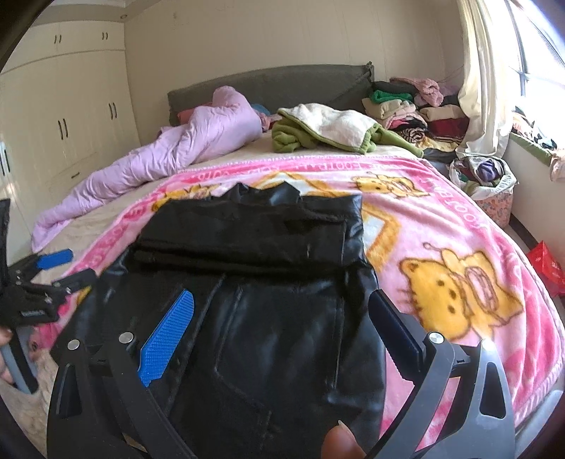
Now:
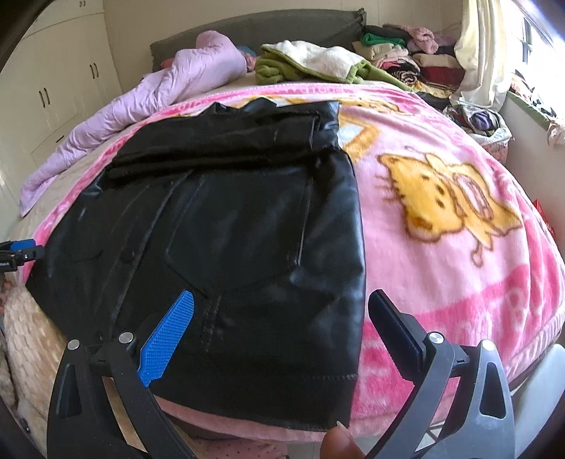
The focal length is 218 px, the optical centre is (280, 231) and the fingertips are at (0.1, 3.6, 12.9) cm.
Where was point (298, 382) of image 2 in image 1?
out of view
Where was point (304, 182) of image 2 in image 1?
[335, 304]
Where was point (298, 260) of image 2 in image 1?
[335, 384]
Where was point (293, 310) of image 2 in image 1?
[329, 420]
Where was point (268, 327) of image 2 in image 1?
[310, 432]
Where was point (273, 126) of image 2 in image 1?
[305, 238]
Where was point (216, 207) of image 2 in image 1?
[257, 327]
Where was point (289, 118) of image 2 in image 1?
[319, 227]
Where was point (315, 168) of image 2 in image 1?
[344, 285]
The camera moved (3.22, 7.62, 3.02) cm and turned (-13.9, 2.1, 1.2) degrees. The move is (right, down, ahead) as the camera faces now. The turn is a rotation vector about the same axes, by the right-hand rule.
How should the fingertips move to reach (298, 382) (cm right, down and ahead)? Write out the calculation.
In image 1: out of view, so can't triangulate
Depth ≈ 11.1 cm
Right of the camera ≈ 1.1 cm
Down from the camera ≈ 9.4 cm
From the fingertips = (right, down, depth) - fingertips = (1.1, 9.4, 11.1) - (0.1, 3.6, 12.9) = (1.0, 5.8, -1.8) cm
Between the fingers? no
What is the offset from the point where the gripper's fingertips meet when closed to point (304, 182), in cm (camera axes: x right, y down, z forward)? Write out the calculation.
In image 1: (335, 304)
Lens distortion: too large to triangulate
Depth ≈ 22.8 cm
Right of the camera = (x - centre x) * depth / focal length = (304 - 280) * 22.8 / 218 = 2.5 cm
Down from the camera = (y - centre y) * depth / focal length = (182 - 231) * 22.8 / 218 = -5.1 cm
From the fingertips = (right, down, depth) - fingertips = (2.5, -5.1, 22.8) - (0.1, 3.6, 12.9) = (2.4, -8.7, 9.9) cm
Between the fingers? no
